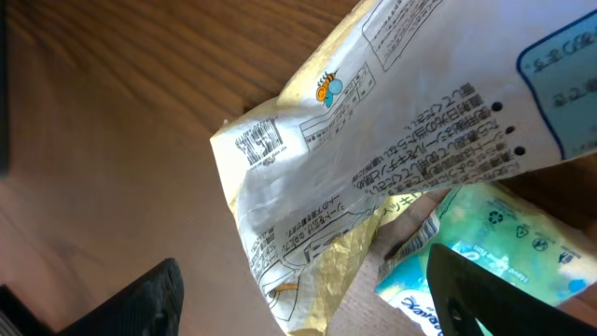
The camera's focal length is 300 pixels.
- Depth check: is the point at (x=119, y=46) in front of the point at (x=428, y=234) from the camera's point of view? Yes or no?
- No
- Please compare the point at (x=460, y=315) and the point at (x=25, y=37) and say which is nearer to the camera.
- The point at (x=460, y=315)
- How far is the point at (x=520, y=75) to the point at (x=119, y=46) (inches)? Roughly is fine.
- About 10 inches
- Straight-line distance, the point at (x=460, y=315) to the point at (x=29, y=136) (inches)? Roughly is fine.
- About 16 inches
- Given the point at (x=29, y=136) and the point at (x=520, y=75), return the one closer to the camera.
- The point at (x=520, y=75)
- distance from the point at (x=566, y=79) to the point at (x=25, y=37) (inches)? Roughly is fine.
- About 15 inches
